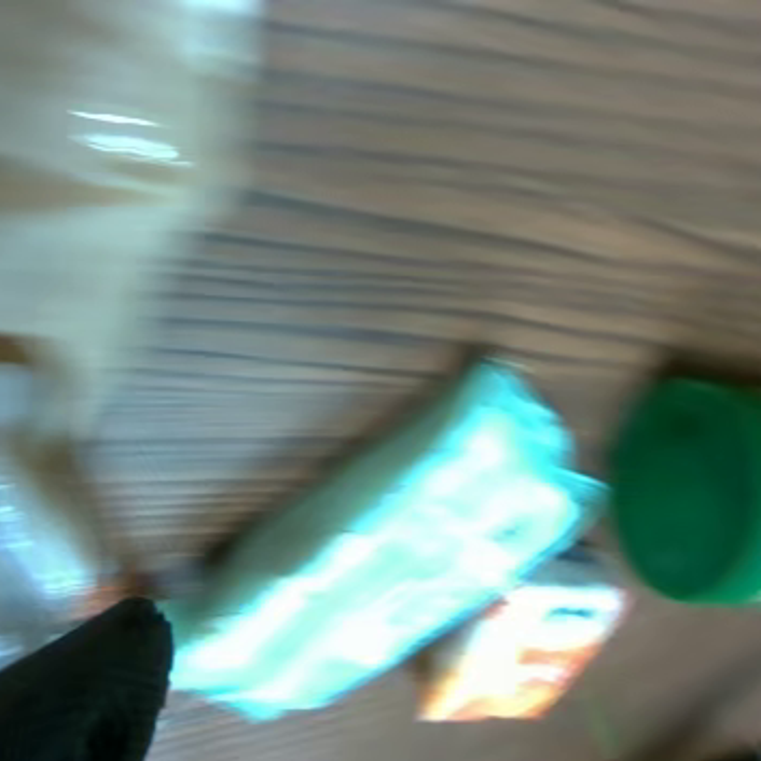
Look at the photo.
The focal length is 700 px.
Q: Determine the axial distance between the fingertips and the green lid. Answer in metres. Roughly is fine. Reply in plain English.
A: About 0.11 m, forward only.
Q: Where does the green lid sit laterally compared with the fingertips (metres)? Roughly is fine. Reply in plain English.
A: 0.07 m to the right or so.
